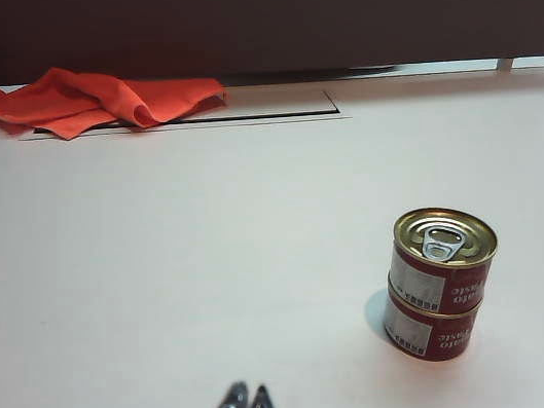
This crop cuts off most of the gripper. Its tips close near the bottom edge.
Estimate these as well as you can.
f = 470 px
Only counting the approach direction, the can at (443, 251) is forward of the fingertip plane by 5.5 in.
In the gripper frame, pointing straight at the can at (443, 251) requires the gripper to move down.
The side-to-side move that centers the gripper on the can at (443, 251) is 3.3 in to the right.
